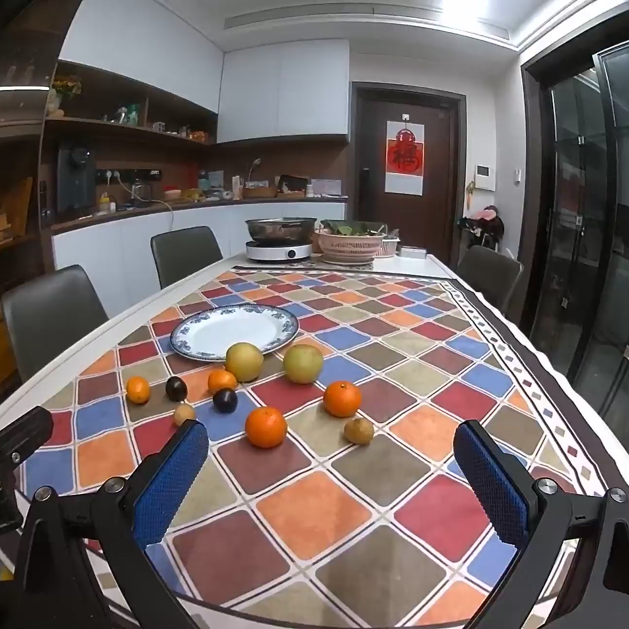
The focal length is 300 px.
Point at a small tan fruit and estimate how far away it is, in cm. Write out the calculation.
Position in the image: (360, 431)
Endpoints: (344, 431), (374, 431)
Span in the image = 374 − 344 = 30 px
Physical span ≈ 2.8 cm
Depth = focal length × physical span ÷ span in the image = 300 × 2.8 ÷ 30 = 28.0 cm
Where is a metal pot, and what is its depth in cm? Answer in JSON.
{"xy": [263, 230], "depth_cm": 97.5}
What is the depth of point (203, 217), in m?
1.692
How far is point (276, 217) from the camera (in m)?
2.084
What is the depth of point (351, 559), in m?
0.164
